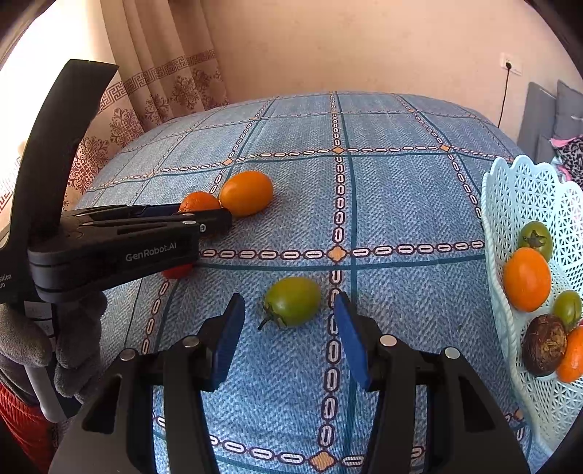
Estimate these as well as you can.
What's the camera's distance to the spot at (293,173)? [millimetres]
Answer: Around 208 mm.
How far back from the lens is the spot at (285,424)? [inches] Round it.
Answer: Roughly 3 in from the viewpoint.
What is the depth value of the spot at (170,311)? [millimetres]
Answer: 137 mm, roughly.
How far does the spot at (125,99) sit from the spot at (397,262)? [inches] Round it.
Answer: I get 27 in.
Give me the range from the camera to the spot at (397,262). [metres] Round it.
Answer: 0.13 m.
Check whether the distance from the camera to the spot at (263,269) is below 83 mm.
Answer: No.
